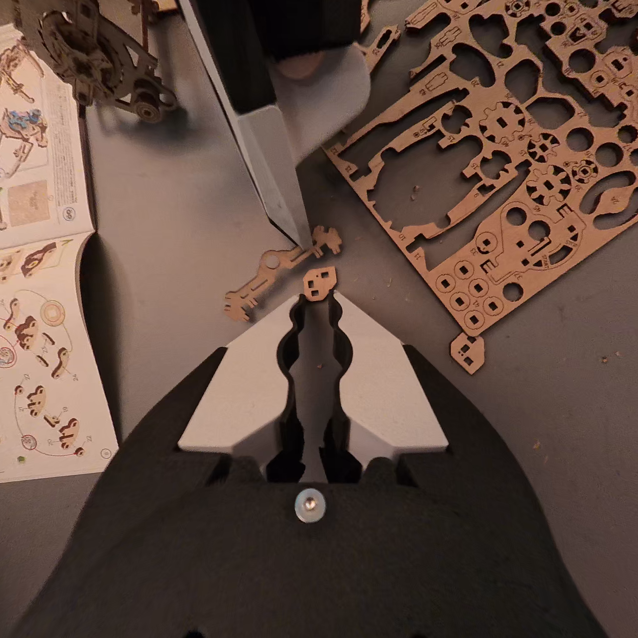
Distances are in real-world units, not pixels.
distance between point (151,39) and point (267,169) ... 0.164 m.
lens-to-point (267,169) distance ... 0.104 m.
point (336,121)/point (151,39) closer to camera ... Point (336,121).
